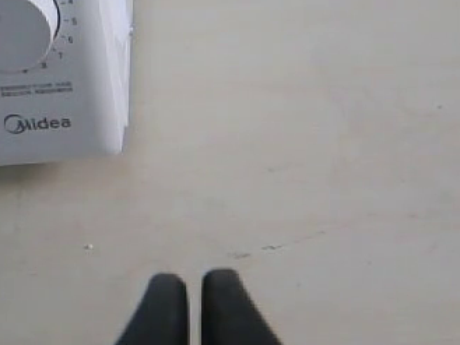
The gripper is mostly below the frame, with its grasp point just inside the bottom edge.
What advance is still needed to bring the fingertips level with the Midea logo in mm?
247 millimetres

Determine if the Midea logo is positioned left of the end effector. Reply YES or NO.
YES

